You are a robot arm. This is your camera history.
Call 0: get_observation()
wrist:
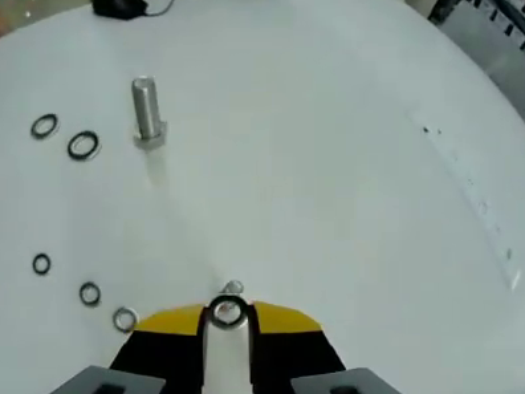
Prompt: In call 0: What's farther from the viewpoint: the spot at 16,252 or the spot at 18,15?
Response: The spot at 18,15

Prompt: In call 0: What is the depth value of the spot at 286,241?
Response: 22.5 centimeters

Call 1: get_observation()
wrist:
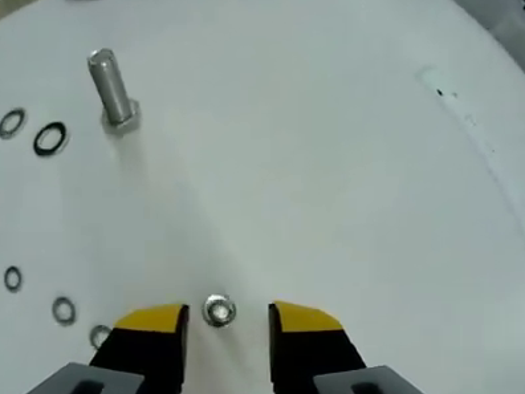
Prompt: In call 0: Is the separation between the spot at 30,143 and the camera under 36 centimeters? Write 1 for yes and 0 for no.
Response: 1

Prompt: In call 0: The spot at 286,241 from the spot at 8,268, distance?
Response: 23.7 centimeters

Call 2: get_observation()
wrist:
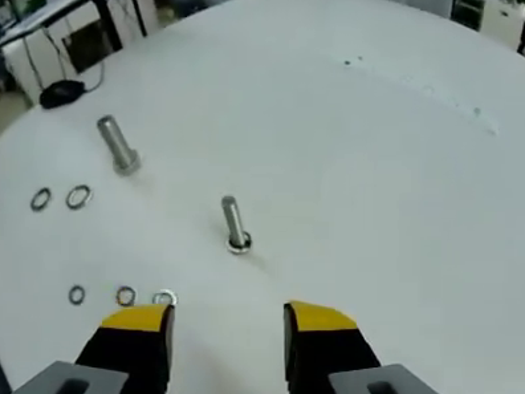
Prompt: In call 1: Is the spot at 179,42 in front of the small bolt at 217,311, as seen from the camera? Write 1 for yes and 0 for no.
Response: 0

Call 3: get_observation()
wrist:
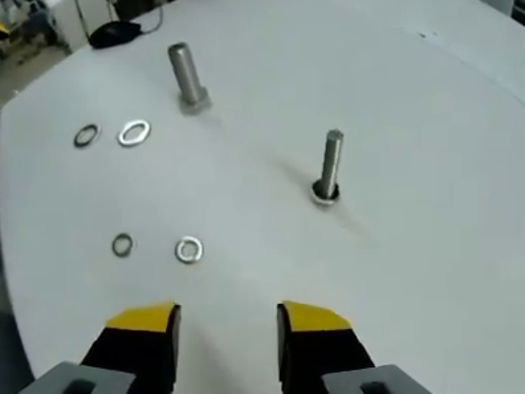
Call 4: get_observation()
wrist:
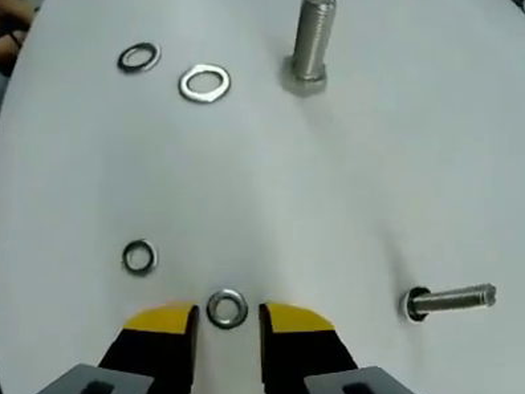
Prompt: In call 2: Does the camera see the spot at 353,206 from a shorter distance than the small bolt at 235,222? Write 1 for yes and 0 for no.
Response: 0

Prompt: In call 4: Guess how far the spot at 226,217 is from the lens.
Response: 14.3 centimeters

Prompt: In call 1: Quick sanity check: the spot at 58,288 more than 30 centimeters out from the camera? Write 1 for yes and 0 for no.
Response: 0

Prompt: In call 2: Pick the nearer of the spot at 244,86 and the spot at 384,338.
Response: The spot at 384,338

